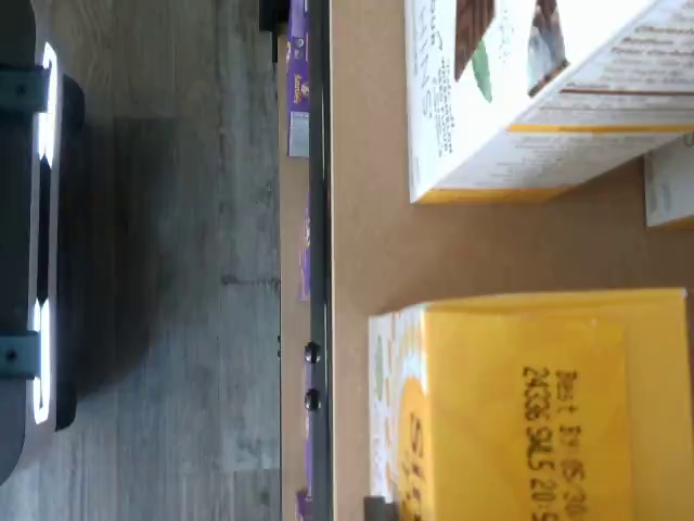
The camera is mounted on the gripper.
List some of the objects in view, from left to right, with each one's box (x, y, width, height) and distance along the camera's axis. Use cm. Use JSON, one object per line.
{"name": "purple box", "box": [286, 0, 23, 158], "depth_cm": 71.4}
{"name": "white cardboard box", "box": [404, 0, 290, 202], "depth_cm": 14.5}

